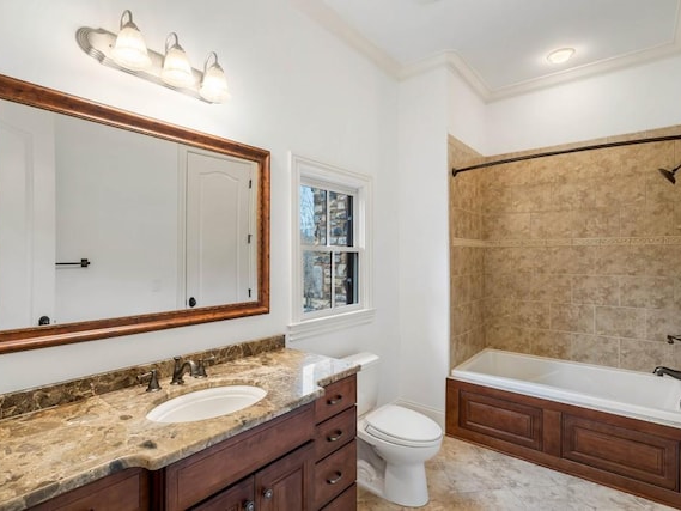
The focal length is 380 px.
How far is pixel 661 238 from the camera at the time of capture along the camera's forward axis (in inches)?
108

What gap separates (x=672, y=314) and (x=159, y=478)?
3.34 m

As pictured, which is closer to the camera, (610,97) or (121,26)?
(121,26)

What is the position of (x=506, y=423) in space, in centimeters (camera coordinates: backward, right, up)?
(-259, 115, -116)

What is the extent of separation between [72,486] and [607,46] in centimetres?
369

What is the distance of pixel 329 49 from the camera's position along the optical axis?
2.44 metres

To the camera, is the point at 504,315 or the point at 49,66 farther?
the point at 504,315

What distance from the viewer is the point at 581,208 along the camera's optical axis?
305 cm

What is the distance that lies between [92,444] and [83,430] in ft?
0.38

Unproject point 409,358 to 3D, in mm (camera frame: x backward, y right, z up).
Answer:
(-3005, 554, -819)

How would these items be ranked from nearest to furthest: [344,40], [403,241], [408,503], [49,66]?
1. [49,66]
2. [408,503]
3. [344,40]
4. [403,241]

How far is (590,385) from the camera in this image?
2.96m

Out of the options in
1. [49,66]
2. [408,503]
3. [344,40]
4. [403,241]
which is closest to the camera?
[49,66]

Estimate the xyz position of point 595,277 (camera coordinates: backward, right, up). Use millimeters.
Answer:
(-3006, 2052, -173)

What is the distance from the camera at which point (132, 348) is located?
1532 millimetres

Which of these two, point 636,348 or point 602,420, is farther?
point 636,348

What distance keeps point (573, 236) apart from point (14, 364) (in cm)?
354

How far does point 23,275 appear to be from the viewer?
1.29 meters

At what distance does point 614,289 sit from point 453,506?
209 centimetres

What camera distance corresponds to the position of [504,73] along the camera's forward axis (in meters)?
3.05

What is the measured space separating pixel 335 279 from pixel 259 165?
1.00 metres

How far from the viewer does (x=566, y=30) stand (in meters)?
2.48

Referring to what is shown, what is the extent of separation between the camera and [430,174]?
291cm
